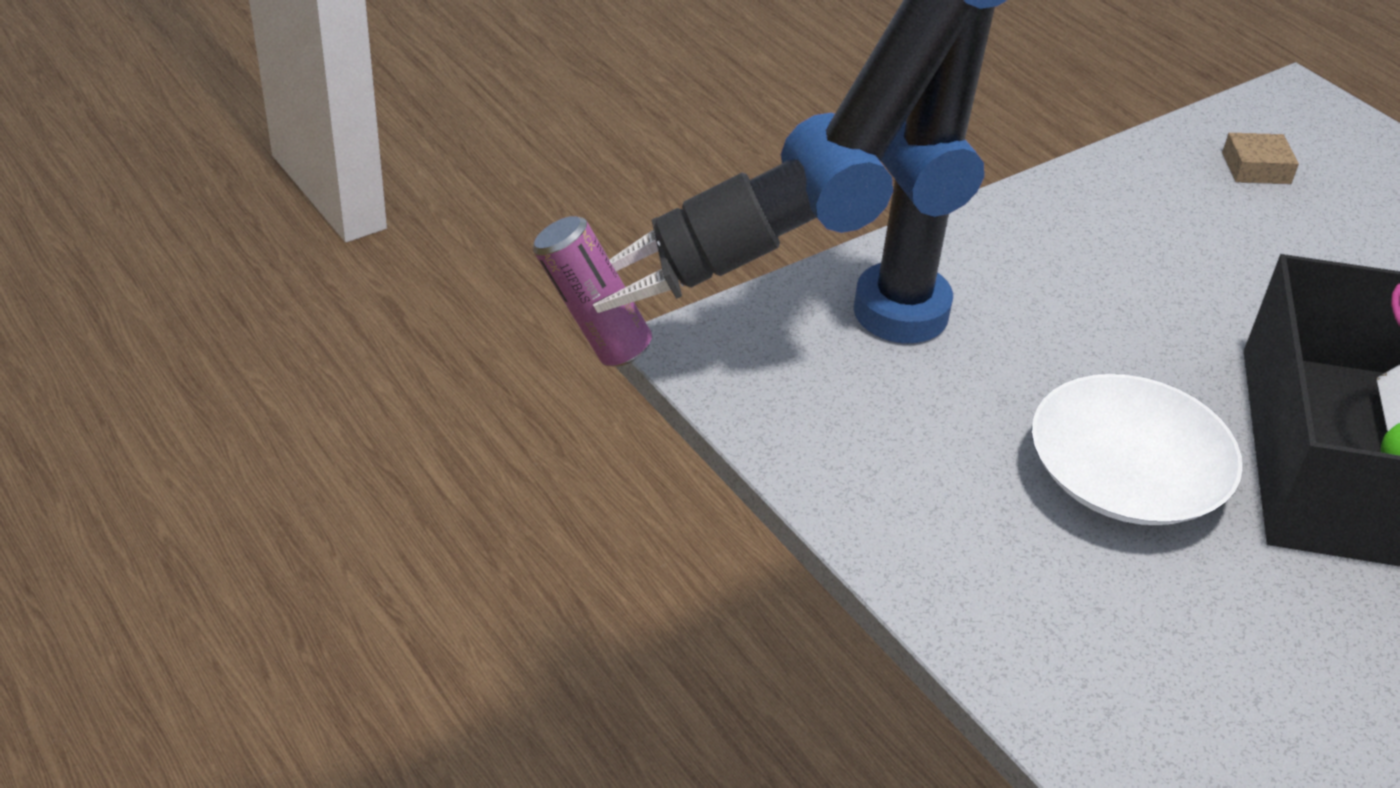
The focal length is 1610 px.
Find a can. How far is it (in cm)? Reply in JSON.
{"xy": [589, 285], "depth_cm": 138.4}
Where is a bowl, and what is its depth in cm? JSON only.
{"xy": [1136, 449], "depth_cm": 145.2}
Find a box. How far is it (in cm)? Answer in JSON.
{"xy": [1260, 158], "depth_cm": 177.0}
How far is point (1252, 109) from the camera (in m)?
1.899
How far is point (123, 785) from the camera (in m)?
2.218
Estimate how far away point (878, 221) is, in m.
3.282
